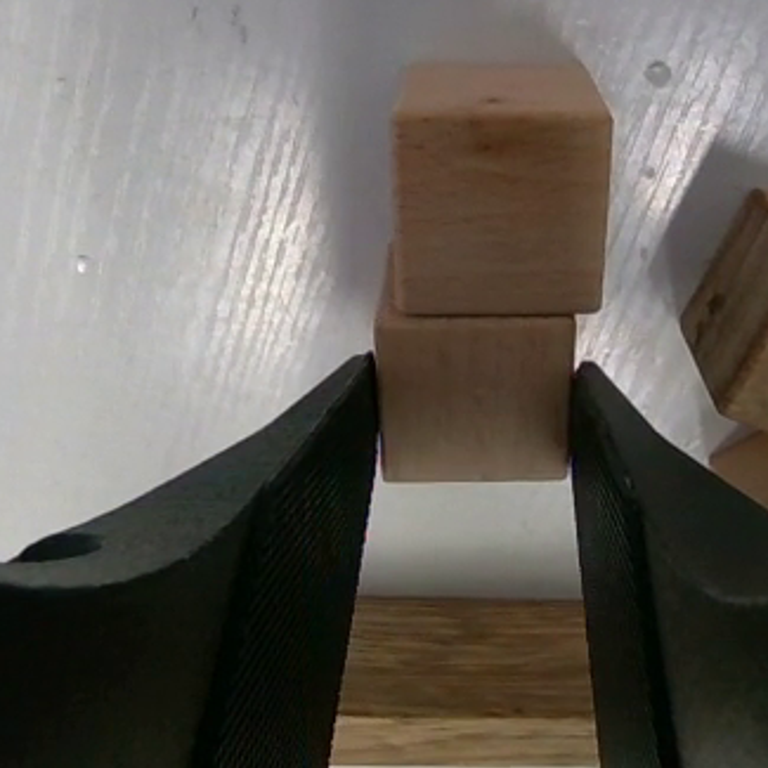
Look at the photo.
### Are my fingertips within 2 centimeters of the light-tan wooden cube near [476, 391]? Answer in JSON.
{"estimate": true}

